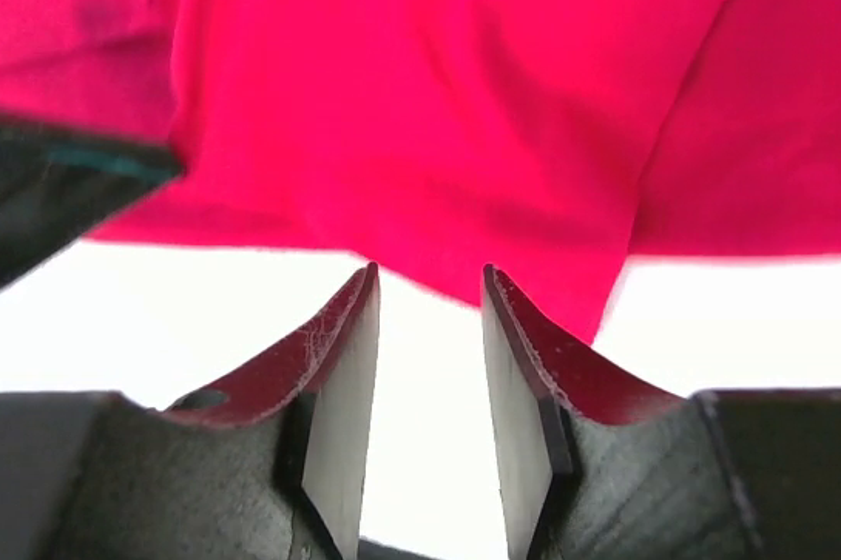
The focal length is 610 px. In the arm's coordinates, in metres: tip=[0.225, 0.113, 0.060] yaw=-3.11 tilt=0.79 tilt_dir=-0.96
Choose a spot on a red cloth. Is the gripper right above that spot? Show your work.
Red cloth: pixel (548, 53)
Where the gripper would land: (503, 233)
Error right in the image ≈ 0.014 m
Error up in the image ≈ 0.055 m
Image right, in the arm's axes = (cos(yaw), sin(yaw)) = (cos(-3.11), sin(-3.11)) = (-1.000, -0.032)
Image up, in the arm's axes = (-sin(yaw), cos(yaw)) = (0.032, -1.000)
Move = error right * image right + error up * image up = 0.014 * (-1.000, -0.032) + 0.055 * (0.032, -1.000) = (-0.012, -0.055) m
Goal = tip + move = (0.225, 0.113) + (-0.012, -0.055) = (0.213, 0.058) m
Length of the move = sqrt((-0.012)^2 + (-0.055)^2) = 0.056 m
Lined up (within 0.02 m)? 0.056 >= 0.02, so no
